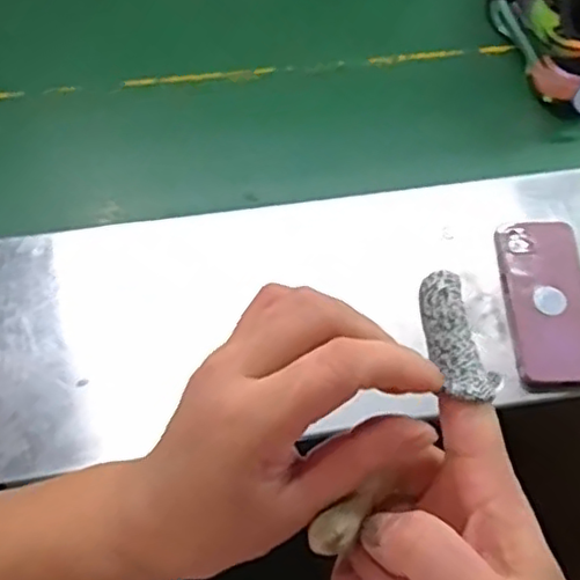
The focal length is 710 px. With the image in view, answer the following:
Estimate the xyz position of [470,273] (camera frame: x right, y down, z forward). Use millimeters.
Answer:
(173, -16, 682)

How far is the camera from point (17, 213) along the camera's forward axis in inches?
30.55

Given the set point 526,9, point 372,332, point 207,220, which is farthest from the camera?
point 526,9

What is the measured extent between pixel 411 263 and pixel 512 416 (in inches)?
14.03

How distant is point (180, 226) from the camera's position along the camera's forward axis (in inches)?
27.84

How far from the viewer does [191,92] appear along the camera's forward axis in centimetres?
80.8

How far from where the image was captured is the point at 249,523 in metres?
0.248

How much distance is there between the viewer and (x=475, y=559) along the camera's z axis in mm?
230

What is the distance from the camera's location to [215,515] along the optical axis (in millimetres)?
244

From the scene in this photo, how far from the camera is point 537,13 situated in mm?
772

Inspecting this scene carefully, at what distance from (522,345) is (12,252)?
483mm

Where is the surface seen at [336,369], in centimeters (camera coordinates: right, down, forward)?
(1.5, 2.6, 23.8)

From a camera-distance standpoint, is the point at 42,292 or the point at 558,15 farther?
the point at 558,15

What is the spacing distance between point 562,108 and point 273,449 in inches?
27.30

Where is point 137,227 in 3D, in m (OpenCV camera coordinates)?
(-0.151, -0.063, 0.704)

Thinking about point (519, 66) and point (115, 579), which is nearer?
point (115, 579)

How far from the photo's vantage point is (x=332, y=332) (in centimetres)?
24.7

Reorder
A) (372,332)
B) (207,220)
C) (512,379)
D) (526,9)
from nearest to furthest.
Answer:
(372,332) → (512,379) → (207,220) → (526,9)

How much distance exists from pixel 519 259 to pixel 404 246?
10.9 cm

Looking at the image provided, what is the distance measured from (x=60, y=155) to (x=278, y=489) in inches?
25.10

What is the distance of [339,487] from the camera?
258 mm

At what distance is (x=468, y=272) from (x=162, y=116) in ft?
1.263
